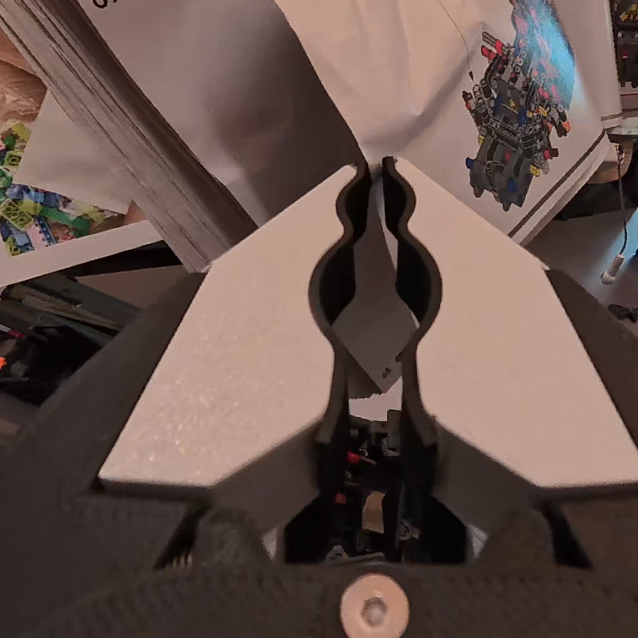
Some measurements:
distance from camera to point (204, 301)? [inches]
About 3.6 inches
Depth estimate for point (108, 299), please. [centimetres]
About 25.1 centimetres
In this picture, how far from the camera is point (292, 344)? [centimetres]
About 8.4 centimetres
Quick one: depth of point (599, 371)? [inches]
About 3.0 inches
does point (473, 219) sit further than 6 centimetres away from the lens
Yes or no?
Yes
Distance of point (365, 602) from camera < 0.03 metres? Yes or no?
No
